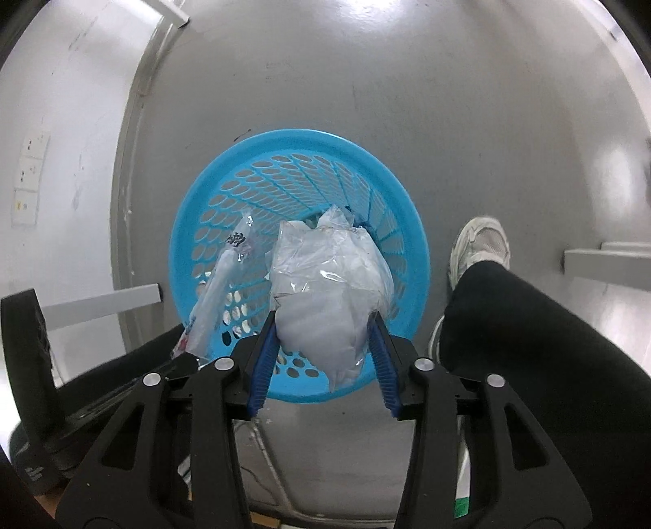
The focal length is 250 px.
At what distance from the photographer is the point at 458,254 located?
0.379 m

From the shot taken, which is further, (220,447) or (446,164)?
(446,164)

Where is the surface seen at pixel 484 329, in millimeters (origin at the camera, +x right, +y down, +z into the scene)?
(167, 75, 215)

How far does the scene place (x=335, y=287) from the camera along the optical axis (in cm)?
10.3

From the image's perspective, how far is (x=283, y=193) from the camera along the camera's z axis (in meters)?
0.349

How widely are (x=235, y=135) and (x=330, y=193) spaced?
32.1 cm

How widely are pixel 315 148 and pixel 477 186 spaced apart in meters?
0.344

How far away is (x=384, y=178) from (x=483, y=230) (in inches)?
9.99

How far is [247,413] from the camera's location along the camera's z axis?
6.2cm

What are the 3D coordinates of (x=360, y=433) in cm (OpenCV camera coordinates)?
(8.2, 40.3, 46.7)

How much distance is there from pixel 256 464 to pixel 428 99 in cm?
101.7

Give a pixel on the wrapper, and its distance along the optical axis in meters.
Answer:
(219, 285), 0.192 meters

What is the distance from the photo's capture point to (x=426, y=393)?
61mm

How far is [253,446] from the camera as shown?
521mm

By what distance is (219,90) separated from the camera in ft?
1.688

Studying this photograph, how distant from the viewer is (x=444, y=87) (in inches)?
15.27

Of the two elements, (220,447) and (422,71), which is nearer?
(220,447)

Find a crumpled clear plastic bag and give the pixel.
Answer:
[329,293]

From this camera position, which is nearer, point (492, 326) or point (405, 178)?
point (492, 326)
